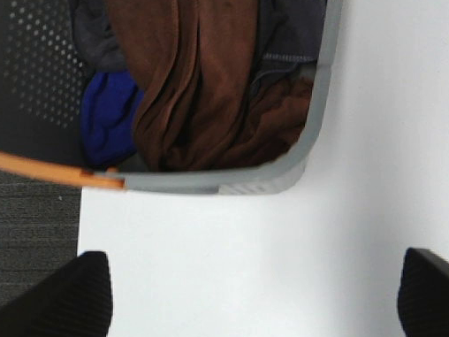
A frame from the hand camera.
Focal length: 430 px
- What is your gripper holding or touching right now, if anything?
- Nothing
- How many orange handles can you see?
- There is one orange handle in view.
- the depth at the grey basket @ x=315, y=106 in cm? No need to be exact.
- Around 28 cm
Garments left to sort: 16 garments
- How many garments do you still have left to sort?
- There are 16 garments left to sort.
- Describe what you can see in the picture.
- A grey basket with an orange handle holds brown, blue and dark fabric items, and it sits on a white surface with two dark gripper fingertips at the lower edges of the view.
